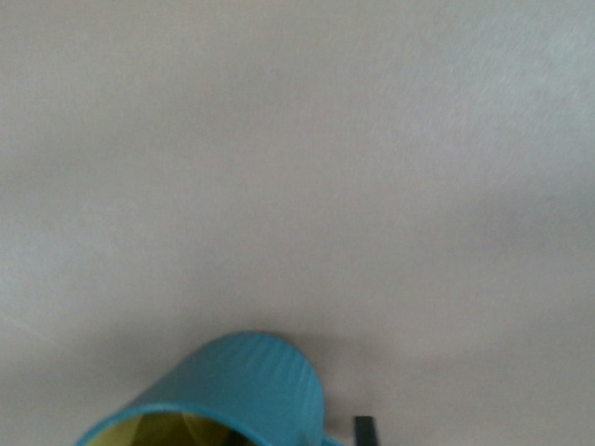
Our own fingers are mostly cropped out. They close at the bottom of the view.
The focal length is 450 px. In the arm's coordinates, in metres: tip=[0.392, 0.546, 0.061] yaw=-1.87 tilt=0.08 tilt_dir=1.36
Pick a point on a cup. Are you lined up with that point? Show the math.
Cup: at (256, 385)
Going straight down, the gripper lands at: (304, 439)
Gap right in the picture ≈ -0.015 m
Gap up in the picture ≈ 0.022 m
Picture right, in the arm's axes = (cos(yaw), sin(yaw)) = (cos(-1.87), sin(-1.87)) = (-0.295, -0.956)
Picture up, in the arm's axes = (-sin(yaw), cos(yaw)) = (0.956, -0.295)
Move = gap right × picture right + gap up × picture up = -0.015 × (-0.295, -0.956) + 0.022 × (0.956, -0.295) = (0.025, 0.008) m
New position = tip + move = (0.392, 0.546) + (0.025, 0.008) = (0.417, 0.554) m
Distance to move = √(0.025² + 0.008²) = 0.026 m
Lined up (within 0.02 m)? 0.026 ≥ 0.02, so no
